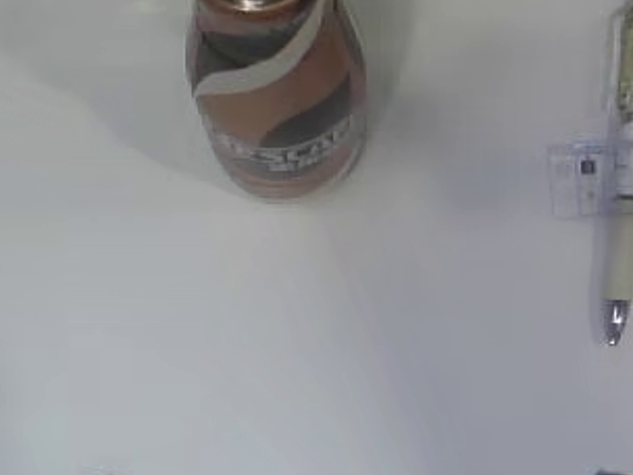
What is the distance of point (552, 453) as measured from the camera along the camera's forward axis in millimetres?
363

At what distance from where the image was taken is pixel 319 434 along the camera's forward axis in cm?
36.7

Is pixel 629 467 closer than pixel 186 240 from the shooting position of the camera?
Yes

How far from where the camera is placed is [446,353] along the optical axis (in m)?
0.374

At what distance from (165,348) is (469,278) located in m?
0.116

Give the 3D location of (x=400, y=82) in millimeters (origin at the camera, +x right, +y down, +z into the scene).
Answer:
(33, -61, 403)

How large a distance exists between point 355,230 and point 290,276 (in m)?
0.030

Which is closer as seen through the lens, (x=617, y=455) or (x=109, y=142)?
(x=617, y=455)

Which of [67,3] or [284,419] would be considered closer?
[284,419]

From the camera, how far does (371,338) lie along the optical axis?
1.233ft

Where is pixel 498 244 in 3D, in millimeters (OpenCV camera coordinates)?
(69, 3, 384)

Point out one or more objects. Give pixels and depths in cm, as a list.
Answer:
- coffee (267, 23): 26.4 cm

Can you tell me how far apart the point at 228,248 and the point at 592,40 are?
0.165m

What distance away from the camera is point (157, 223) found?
39.0cm

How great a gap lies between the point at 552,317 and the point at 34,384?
0.630ft

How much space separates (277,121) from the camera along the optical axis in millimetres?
310

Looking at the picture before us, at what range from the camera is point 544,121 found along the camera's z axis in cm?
39.7

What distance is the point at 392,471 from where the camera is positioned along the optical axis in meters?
0.363
